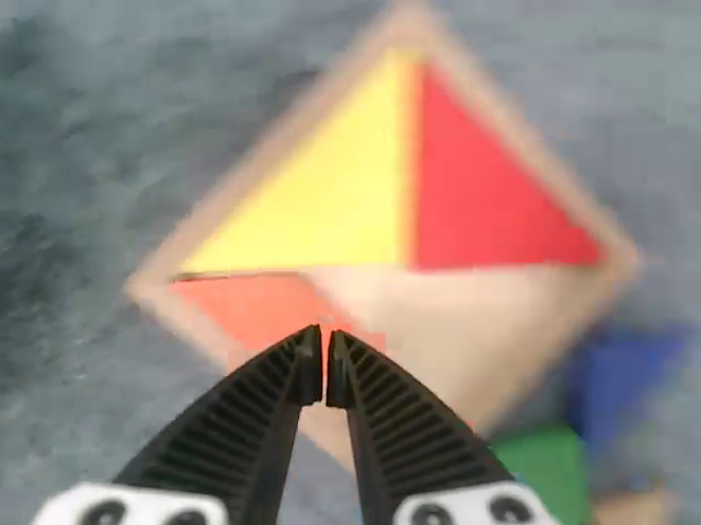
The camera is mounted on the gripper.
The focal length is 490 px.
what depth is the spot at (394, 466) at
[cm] 8.5 centimetres
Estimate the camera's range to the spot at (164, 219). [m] 0.159 metres
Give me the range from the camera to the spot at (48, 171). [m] 0.153 metres
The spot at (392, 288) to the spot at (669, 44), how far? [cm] 13.0 centimetres
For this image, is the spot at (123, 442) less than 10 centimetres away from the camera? No
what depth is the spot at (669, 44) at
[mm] 173 millimetres
